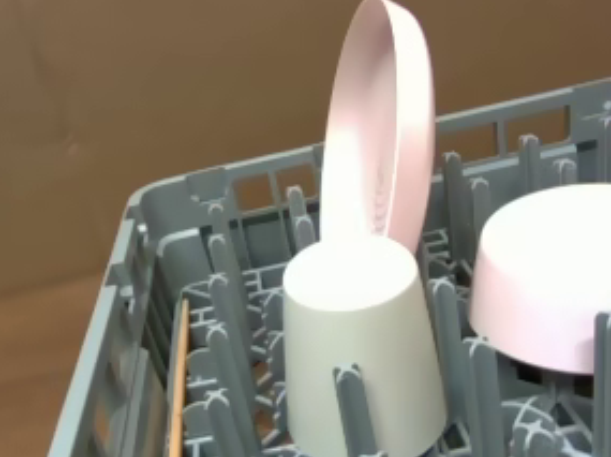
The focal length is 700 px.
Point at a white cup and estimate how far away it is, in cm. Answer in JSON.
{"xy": [359, 322], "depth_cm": 27.3}
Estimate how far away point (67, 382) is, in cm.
48.7
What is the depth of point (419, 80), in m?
0.322
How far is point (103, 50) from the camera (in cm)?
56.1
